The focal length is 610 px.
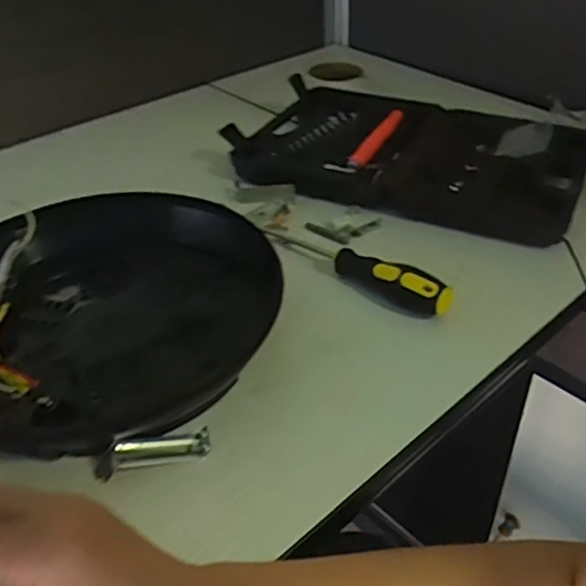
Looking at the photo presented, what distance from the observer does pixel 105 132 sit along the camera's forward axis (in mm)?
733

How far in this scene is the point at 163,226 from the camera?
516mm

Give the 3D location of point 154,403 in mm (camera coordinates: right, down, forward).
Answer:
(-89, 72, 400)

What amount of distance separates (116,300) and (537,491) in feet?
1.678

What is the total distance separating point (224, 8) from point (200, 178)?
0.437 meters

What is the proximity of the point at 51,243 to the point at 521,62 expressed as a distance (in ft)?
1.795

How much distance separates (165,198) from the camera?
0.527 meters

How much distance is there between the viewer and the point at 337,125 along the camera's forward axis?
25.45 inches

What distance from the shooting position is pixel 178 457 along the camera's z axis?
367 millimetres

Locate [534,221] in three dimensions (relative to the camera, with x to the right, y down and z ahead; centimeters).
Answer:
(21.8, -6.4, 54.1)

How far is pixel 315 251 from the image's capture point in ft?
1.738

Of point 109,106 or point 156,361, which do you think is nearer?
point 156,361

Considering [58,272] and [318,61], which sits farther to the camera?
[318,61]

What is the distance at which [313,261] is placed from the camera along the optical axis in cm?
52.4

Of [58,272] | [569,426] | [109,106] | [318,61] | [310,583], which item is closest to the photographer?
[310,583]

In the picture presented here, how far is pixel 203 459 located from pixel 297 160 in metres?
0.331

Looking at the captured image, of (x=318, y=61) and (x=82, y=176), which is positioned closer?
(x=82, y=176)

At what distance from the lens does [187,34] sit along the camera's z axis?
1.022 m

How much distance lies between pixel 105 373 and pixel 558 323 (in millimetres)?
332

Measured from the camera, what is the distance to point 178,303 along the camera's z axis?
1.528ft

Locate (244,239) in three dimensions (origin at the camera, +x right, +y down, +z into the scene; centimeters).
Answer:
(-3.7, -4.1, 48.4)

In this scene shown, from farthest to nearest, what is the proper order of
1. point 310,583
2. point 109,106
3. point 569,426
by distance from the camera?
point 109,106 > point 569,426 > point 310,583

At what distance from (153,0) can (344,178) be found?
58.4 centimetres
